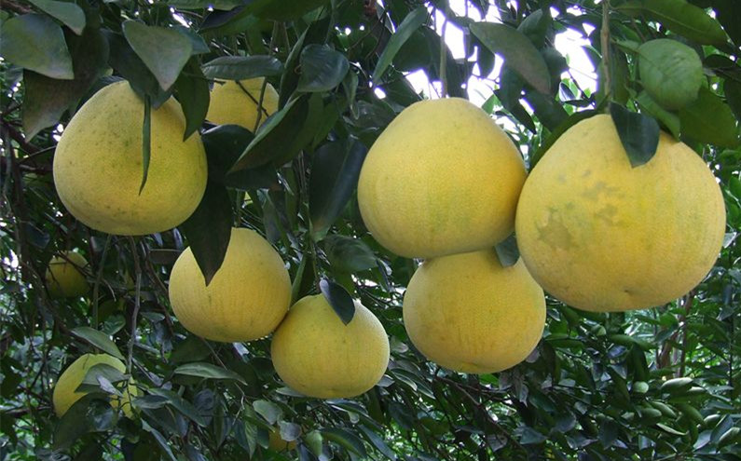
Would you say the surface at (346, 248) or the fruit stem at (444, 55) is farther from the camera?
The surface at (346, 248)
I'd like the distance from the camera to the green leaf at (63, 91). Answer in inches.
About 49 in
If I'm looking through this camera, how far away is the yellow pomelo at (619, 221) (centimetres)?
About 106 cm
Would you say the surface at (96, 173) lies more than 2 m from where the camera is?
No
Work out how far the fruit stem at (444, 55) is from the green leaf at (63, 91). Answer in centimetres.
About 34 cm
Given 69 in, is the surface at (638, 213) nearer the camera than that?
Yes
